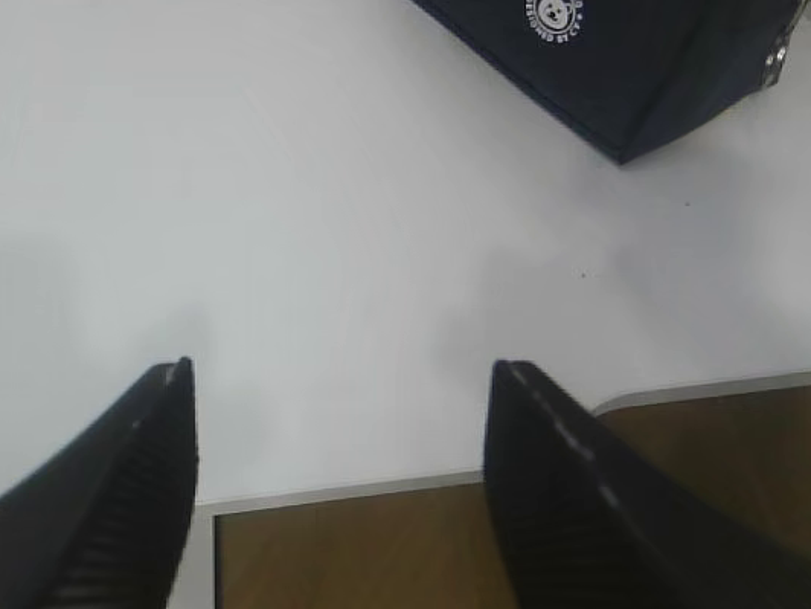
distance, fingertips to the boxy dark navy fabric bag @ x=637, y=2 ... 266 mm
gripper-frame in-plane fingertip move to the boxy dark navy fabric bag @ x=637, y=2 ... right: 127 mm, up: 43 mm
